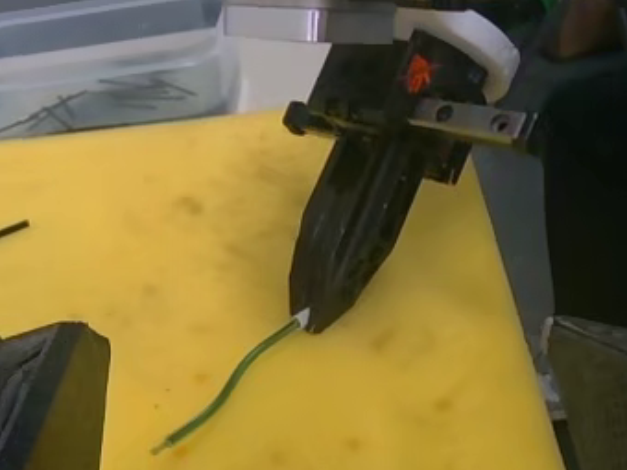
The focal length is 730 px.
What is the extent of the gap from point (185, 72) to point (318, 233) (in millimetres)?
269

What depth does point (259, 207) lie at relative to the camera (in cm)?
34.8

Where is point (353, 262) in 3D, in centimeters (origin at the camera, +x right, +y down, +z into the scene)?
(1.4, 1.1, 26.1)

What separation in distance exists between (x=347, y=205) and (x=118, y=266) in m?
0.12

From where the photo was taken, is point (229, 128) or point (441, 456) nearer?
point (441, 456)

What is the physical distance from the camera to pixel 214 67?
0.50 m

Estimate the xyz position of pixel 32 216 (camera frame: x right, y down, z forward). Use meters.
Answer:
(-0.144, -0.009, 0.367)

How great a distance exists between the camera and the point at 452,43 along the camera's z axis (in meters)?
0.24

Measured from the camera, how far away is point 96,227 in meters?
0.35

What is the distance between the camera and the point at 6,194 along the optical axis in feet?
1.28

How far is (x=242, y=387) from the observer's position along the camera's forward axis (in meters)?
0.25

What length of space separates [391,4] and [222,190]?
0.17 metres

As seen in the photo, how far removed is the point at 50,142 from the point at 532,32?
0.979 ft

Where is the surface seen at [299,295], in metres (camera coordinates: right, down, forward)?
(-0.005, 0.023, 0.268)

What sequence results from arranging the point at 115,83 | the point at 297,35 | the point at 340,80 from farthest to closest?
the point at 115,83 > the point at 340,80 > the point at 297,35

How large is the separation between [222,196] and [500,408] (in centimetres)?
18.0

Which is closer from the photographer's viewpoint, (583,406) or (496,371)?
(583,406)

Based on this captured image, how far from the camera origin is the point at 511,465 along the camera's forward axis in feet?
0.71

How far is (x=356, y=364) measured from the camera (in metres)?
0.26

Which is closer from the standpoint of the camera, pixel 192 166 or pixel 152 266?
pixel 152 266

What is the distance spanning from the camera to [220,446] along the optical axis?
0.755 feet

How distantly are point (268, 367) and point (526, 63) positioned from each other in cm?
14.1

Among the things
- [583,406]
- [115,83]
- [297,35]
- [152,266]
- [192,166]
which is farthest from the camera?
[115,83]
